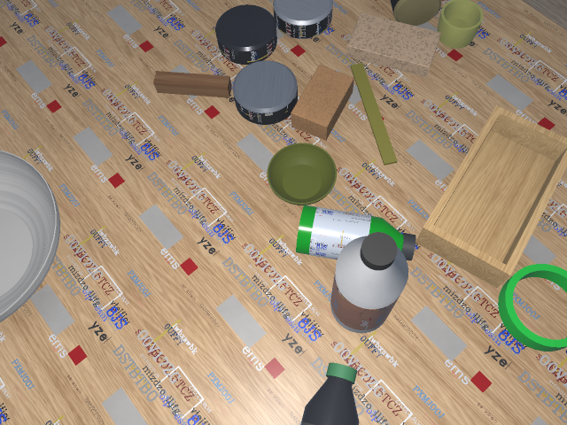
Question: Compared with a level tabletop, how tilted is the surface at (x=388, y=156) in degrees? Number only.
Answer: 0

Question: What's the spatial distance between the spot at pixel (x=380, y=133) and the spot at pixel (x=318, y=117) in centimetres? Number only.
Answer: 9

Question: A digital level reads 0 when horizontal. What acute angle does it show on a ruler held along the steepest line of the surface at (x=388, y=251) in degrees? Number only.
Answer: 0

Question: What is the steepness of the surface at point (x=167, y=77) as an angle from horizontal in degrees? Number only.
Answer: 0

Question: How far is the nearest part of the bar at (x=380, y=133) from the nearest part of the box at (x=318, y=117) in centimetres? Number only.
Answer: 1

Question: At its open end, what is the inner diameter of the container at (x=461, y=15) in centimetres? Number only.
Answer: 5

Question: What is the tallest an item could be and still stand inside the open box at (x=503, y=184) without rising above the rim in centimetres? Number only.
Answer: 4

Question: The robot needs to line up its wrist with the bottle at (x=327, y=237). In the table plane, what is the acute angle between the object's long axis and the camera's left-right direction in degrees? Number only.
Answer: 11

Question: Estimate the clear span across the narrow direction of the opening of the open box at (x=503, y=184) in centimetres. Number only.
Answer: 9

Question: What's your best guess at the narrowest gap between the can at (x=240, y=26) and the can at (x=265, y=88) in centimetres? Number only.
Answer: 2

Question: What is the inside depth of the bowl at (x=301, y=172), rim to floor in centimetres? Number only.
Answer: 2

